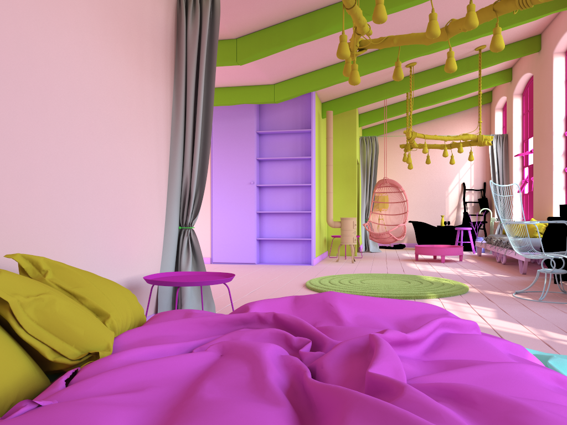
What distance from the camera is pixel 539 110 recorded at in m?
8.95

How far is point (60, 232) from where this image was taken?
104 inches

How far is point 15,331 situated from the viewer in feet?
5.11

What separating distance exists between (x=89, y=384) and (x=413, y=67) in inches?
331

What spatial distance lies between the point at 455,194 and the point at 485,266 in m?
5.23

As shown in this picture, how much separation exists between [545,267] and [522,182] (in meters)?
3.03

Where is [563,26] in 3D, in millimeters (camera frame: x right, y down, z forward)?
(4408, -3009, 7717)

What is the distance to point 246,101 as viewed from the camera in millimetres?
7823

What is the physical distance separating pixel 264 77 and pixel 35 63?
204 inches

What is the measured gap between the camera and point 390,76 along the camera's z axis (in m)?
9.00

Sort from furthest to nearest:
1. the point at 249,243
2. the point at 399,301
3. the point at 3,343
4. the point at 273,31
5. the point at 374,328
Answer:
the point at 249,243 → the point at 273,31 → the point at 399,301 → the point at 374,328 → the point at 3,343

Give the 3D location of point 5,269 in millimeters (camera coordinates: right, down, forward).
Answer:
(-1277, 235, 2258)

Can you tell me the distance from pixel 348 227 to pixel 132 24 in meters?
6.18

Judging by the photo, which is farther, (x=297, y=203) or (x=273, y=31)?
(x=297, y=203)

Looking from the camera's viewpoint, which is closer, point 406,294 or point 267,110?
point 406,294

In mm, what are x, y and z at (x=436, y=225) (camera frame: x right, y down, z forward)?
(4118, 198, 13257)

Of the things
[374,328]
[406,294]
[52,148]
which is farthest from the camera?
[406,294]

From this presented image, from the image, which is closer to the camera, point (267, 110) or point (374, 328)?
point (374, 328)

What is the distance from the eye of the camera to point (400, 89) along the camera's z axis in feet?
30.6

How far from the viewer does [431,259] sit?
9.58 metres

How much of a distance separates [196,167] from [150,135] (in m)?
0.48

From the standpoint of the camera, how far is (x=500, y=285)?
6028mm

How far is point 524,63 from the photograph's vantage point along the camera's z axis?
32.3 ft
